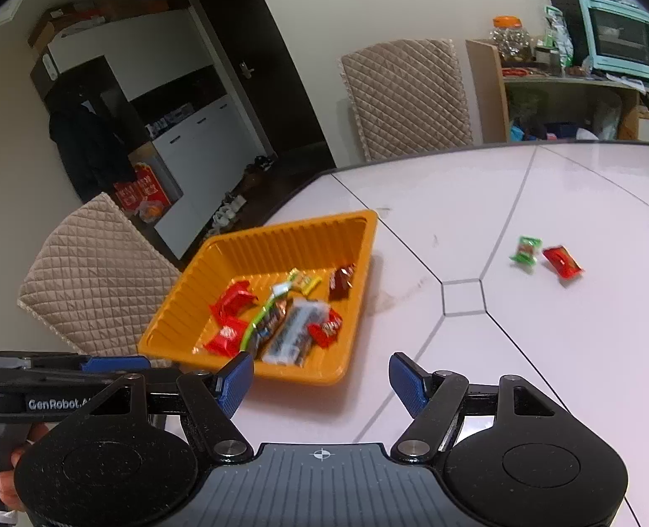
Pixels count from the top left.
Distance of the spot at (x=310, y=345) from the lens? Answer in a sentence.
It's 321 mm away.
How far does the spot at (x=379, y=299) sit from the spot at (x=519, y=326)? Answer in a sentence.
The distance is about 160 mm.
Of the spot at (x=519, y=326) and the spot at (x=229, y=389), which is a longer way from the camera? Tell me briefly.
the spot at (x=519, y=326)
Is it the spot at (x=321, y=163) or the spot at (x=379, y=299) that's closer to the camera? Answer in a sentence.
That's the spot at (x=379, y=299).
